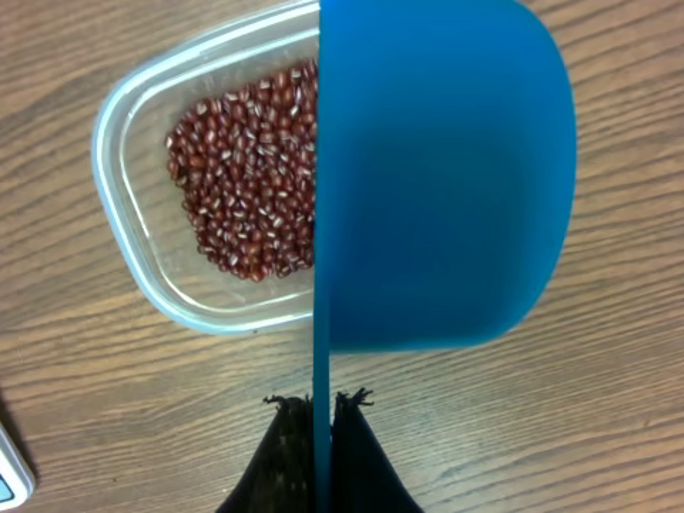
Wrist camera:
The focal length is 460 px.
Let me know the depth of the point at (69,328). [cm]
Roughly 26.9cm from the viewpoint.
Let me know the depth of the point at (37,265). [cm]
Roughly 26.1cm from the viewpoint.
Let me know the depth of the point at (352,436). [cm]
Roughly 7.3cm from the viewpoint.
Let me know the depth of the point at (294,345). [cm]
Roughly 27.1cm from the viewpoint.
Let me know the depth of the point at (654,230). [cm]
Roughly 25.6cm from the viewpoint.
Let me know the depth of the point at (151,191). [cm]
Roughly 23.9cm from the viewpoint.
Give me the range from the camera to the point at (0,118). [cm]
Its depth is about 24.3cm.
